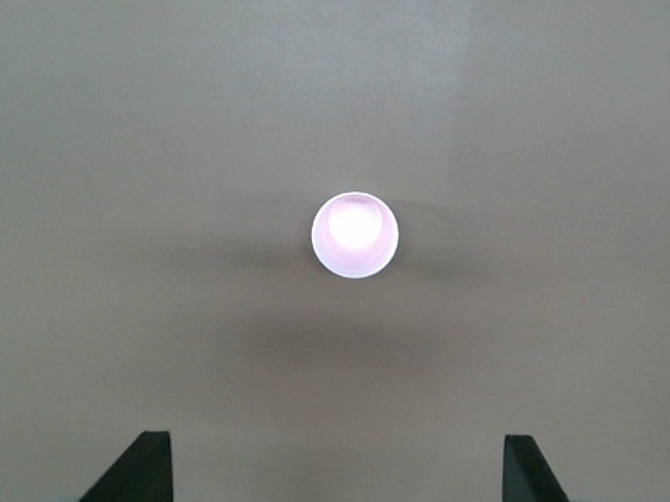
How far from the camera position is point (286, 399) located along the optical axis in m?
0.609

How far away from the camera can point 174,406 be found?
61.3 cm

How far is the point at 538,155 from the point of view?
0.549 metres

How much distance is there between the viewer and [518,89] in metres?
0.535

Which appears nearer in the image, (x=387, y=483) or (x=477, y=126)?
(x=477, y=126)

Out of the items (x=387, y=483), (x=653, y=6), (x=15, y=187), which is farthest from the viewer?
(x=387, y=483)

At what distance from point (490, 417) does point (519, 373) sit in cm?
5.9

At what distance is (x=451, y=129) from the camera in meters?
0.545

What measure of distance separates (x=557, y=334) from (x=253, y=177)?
0.359 meters

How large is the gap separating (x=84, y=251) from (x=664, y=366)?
0.626 metres

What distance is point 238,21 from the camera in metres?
0.527

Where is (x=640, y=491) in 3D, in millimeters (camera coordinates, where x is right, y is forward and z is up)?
(353, 629, -278)

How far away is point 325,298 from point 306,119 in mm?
181

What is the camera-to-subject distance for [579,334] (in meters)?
0.590

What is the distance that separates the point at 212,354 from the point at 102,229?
0.548 ft

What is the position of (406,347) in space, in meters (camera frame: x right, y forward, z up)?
(0.077, 0.595, -0.102)

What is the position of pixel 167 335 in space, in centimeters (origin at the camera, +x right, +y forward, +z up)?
(-17.2, 59.6, -8.7)

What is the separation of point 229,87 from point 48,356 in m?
0.334

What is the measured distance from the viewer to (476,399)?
0.607 m

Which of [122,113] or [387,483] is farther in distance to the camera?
[387,483]

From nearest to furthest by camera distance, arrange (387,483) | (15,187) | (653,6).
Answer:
(653,6), (15,187), (387,483)

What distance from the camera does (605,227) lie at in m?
0.564

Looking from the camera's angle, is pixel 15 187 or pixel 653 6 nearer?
pixel 653 6
